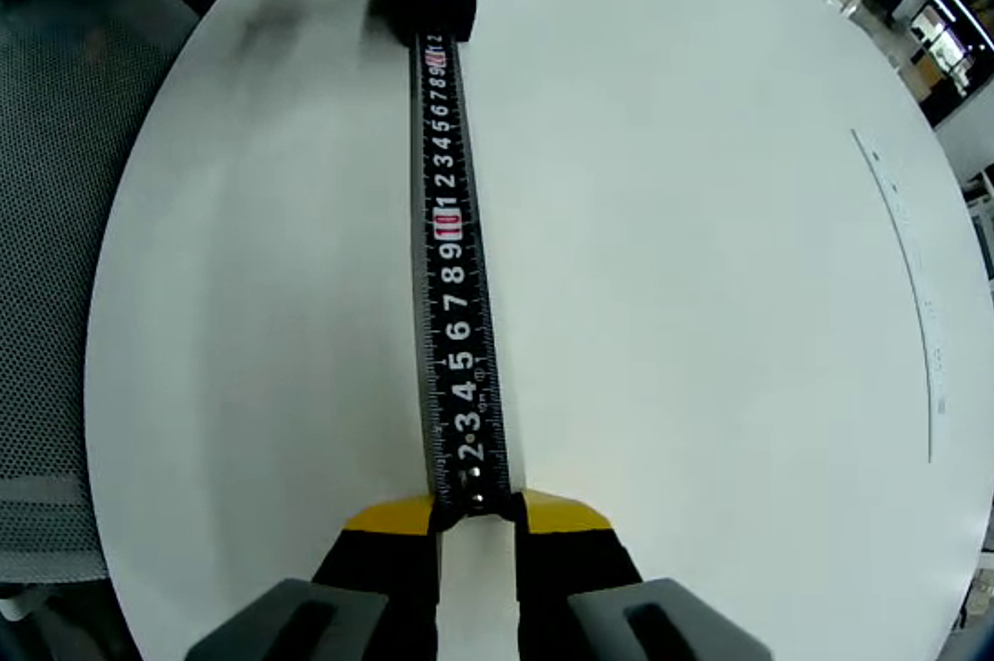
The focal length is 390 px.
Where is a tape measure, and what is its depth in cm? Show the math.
Pixel: (457, 344)
Endpoints: (417, 282), (485, 274)
Span in pixels = sqrt((485 - 417)^2 + (282 - 274)^2) = 68 px
Real span: about 2.4 cm
Depth = focal length * real span / span in pixels = 390 * 2.4 / 68 = 13.8 cm
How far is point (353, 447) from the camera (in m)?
0.130
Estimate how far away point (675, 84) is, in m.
0.176
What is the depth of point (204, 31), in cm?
19.9
